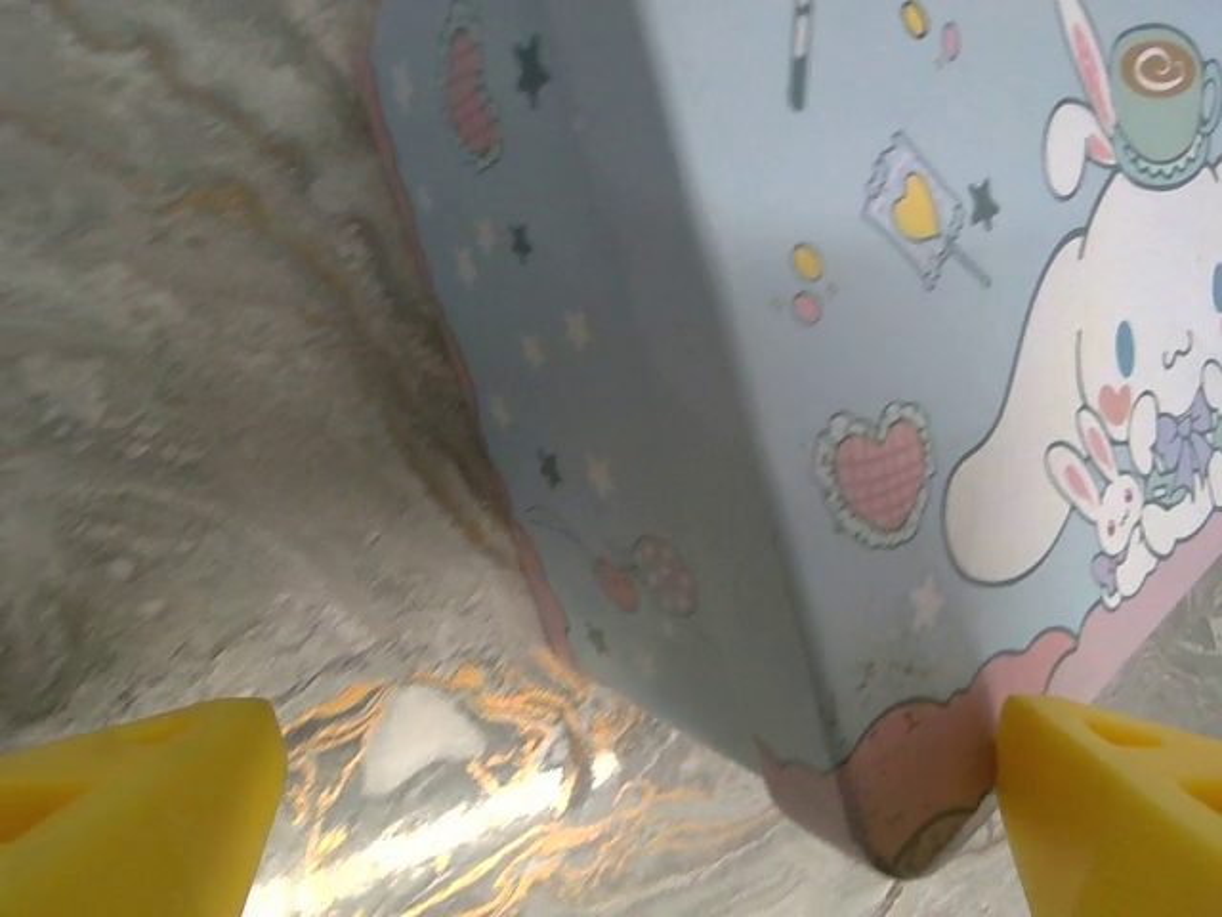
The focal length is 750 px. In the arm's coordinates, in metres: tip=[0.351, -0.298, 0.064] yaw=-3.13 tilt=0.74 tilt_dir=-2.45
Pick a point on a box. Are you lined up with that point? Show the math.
Box: pixel (764, 344)
Going straight down, the gripper lands at: (460, 648)
Gap right in the image ~ -0.002 m
Gap up in the image ~ 0.046 m
Image right, in the arm's axes = (cos(yaw), sin(yaw)) = (cos(-3.13), sin(-3.13)) = (-1.000, -0.012)
Image up, in the arm's axes = (-sin(yaw), cos(yaw)) = (0.012, -1.000)
Move = gap right * image right + gap up * image up = -0.002 * (-1.000, -0.012) + 0.046 * (0.012, -1.000) = (0.003, -0.046) m
Target = tip + move = (0.351, -0.298) + (0.003, -0.046) = (0.354, -0.344) m
Length of the move = sqrt(0.003**2 + (-0.046)**2) = 0.046 m
Lined up (within 0.02 m)? 0.046 >= 0.02, so no
